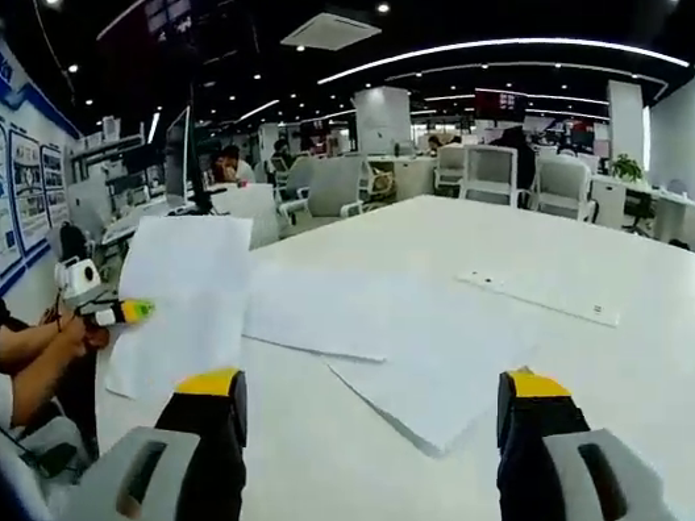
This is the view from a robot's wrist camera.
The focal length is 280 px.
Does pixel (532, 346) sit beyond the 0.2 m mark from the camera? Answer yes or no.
Yes
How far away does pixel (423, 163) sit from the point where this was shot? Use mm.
Somewhere near 3490 mm.
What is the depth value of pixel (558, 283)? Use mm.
Roughly 373 mm from the viewpoint.
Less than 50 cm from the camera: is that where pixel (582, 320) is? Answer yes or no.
Yes
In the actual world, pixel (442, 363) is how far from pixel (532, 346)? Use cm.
Estimated: 11.5 cm.
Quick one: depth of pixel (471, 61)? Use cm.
That's 394.9 cm.
